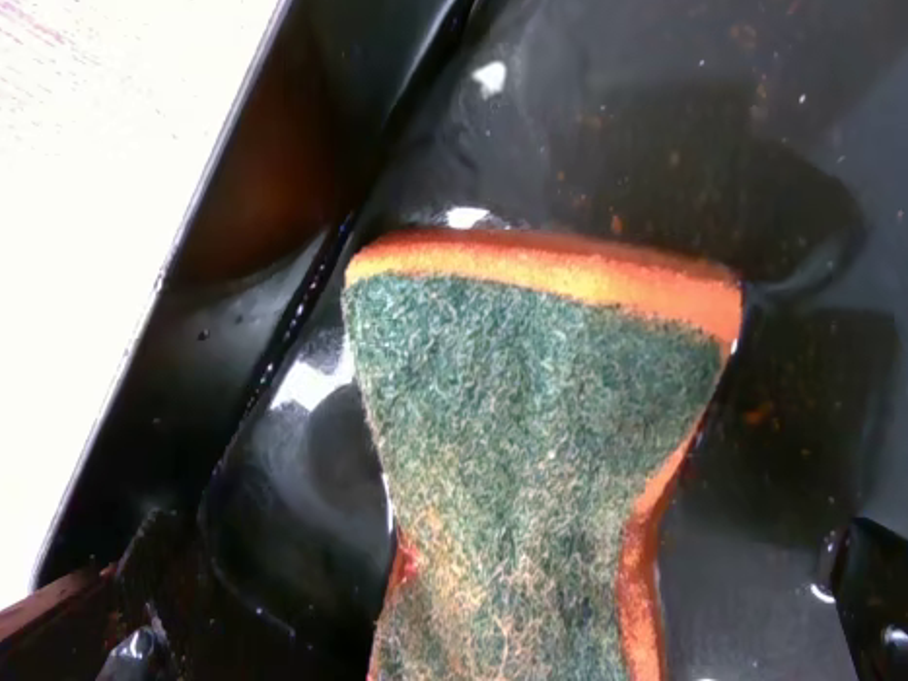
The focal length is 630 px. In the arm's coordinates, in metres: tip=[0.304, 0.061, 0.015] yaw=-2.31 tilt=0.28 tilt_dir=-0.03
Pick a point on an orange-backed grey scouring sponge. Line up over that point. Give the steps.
Orange-backed grey scouring sponge: pixel (541, 341)
Where the gripper would land: (519, 555)
Offset right in the image ≈ 0.002 m
Offset up in the image ≈ 0.032 m
Image right, in the arm's axes = (cos(yaw), sin(yaw)) = (cos(-2.31), sin(-2.31)) = (-0.674, -0.739)
Image up, in the arm's axes = (-sin(yaw), cos(yaw)) = (0.739, -0.674)
Move = offset right · image right + offset up · image up = 0.002 · (-0.674, -0.739) + 0.032 · (0.739, -0.674) = (0.022, -0.023) m
Goal = tip + move = (0.304, 0.061) + (0.022, -0.023) = (0.326, 0.038) m
Length of the move = √(0.022² + (-0.023)²) = 0.032 m
Lined up to begin with (within 0.02 m)? 0.032 ≥ 0.02, so no
